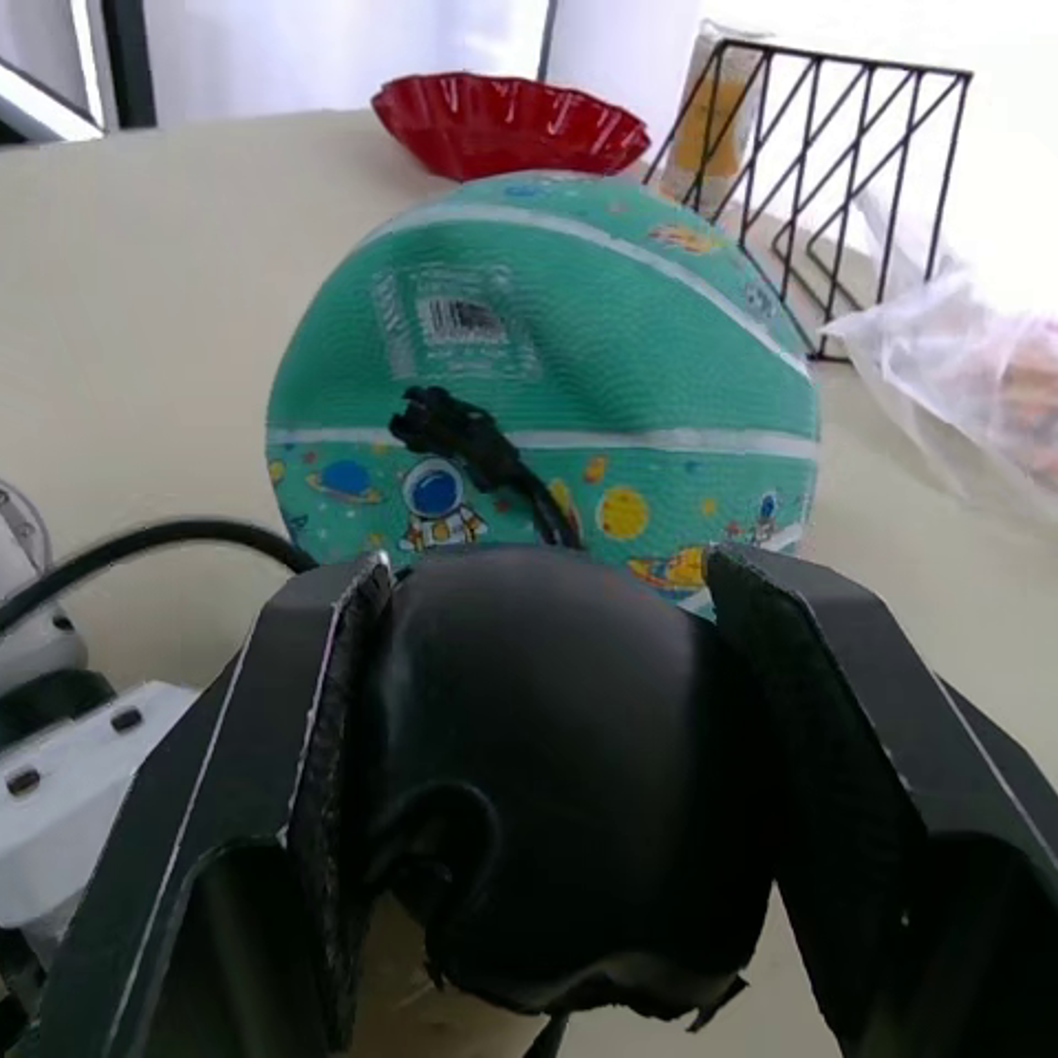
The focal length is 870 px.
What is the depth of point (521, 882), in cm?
6.3
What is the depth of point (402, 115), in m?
0.736
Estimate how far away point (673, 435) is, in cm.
21.1
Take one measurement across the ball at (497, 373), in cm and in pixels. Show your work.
Physical size: about 15.7 cm
Opposite edges: (290, 345), (816, 416)
Size in pixels = sqrt((816 - 290)^2 + (416 - 345)^2) = 531 px
